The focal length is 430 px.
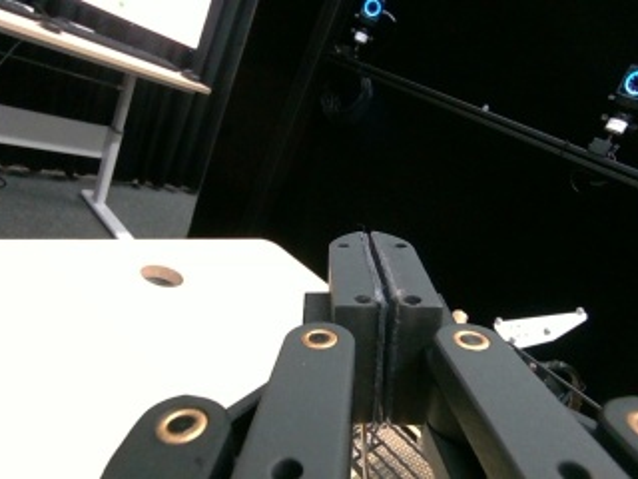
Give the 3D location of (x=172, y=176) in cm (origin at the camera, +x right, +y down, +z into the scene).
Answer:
(-88.1, -37.9, 262.6)

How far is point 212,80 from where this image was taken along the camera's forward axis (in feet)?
8.14

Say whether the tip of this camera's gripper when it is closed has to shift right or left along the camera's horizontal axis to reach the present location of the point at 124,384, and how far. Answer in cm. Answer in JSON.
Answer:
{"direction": "left", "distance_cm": 16.6}

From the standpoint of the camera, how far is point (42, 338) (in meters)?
0.35

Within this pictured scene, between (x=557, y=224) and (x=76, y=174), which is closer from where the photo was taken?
(x=557, y=224)

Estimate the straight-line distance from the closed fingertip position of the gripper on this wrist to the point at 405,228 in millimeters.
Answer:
1434

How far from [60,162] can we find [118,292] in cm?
215.4

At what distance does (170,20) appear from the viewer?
188.5 centimetres

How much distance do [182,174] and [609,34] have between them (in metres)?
2.22

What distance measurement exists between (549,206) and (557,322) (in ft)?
3.02

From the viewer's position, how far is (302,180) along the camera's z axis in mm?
1827

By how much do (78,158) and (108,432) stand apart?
7.657 ft

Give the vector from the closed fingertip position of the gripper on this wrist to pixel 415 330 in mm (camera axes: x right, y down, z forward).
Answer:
(5, 9, -35)

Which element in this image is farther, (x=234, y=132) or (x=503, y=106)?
(x=234, y=132)

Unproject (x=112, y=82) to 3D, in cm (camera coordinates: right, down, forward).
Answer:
(-97.5, -74.1, 206.1)

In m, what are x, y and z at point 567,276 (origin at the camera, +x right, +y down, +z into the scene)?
(0.691, 0.103, 1.182)

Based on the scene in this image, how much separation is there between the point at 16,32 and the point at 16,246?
3.769 feet

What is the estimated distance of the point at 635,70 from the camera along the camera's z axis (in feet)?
3.36

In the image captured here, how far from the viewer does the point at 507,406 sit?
56mm

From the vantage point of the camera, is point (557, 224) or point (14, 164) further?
point (14, 164)

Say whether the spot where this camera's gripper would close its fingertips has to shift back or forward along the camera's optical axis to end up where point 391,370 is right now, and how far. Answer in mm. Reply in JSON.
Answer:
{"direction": "back", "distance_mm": 32}

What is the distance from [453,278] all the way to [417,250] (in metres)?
0.16

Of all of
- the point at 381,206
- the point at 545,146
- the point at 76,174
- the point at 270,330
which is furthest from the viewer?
the point at 76,174

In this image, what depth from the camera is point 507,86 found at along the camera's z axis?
4.179ft

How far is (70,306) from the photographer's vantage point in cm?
39.9

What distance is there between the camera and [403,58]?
1.50 m

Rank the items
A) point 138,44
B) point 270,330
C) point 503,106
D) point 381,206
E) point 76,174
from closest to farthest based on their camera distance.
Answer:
point 270,330, point 503,106, point 381,206, point 138,44, point 76,174
